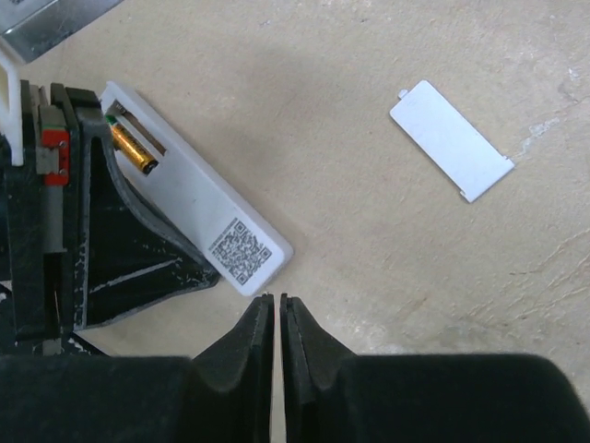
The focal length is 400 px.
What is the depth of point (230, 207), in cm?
21.6
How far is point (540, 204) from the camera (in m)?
0.191
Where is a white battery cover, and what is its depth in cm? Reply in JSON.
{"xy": [450, 140], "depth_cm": 19.8}
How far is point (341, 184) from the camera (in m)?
0.219
